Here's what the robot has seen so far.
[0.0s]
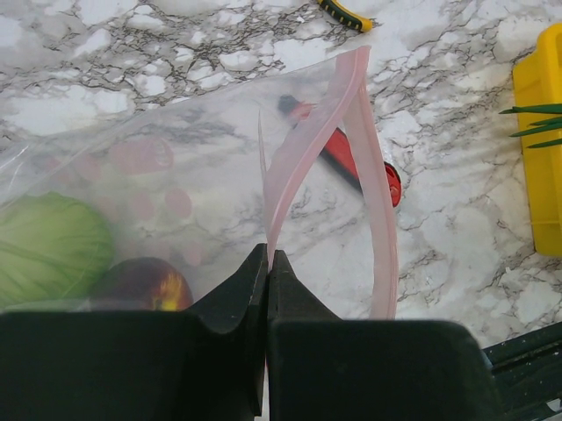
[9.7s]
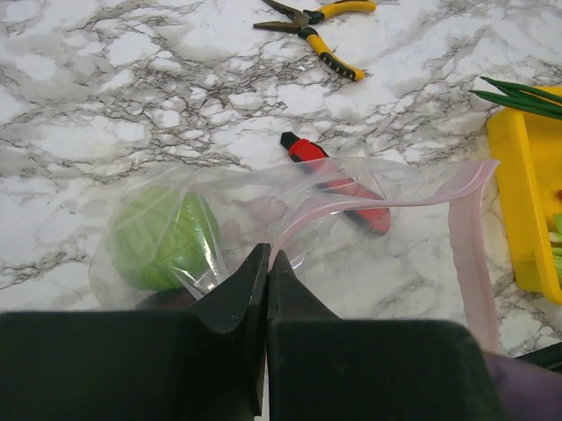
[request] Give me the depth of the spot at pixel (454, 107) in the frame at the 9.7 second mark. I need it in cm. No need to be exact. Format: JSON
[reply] {"answer_cm": 45}
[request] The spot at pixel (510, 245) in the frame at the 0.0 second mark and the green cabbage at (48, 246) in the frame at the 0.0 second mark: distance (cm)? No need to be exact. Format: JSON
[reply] {"answer_cm": 46}
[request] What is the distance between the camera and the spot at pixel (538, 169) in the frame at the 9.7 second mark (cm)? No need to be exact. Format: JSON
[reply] {"answer_cm": 44}
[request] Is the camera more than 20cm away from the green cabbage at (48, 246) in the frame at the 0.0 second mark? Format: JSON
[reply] {"answer": true}
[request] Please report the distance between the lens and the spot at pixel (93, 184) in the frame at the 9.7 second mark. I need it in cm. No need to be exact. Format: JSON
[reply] {"answer_cm": 36}
